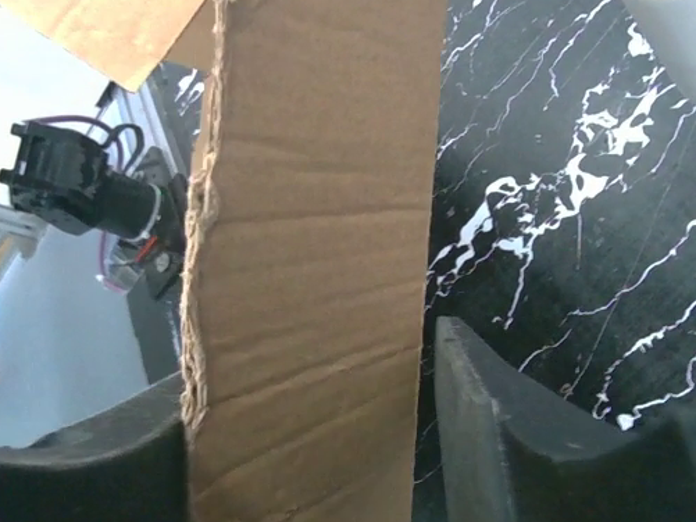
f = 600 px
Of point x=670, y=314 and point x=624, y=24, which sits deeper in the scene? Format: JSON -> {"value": "point x=624, y=24"}
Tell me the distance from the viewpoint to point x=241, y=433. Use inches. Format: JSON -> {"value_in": 3.8}
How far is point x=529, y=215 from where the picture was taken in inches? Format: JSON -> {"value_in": 13.3}
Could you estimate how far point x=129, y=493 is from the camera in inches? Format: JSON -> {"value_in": 2.5}
